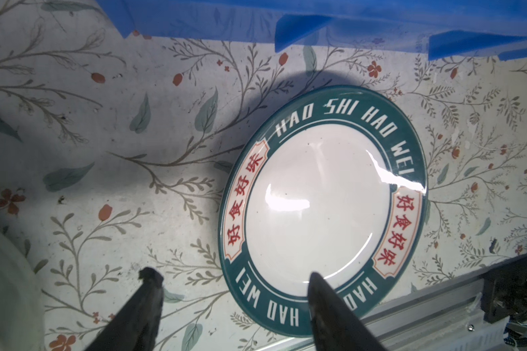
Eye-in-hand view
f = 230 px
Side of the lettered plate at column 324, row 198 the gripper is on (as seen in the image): left
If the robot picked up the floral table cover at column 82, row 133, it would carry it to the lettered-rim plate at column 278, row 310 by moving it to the right in the frame.
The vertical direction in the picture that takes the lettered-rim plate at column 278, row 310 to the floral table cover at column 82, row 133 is up.
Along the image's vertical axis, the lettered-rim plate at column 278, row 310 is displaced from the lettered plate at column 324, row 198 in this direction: down.
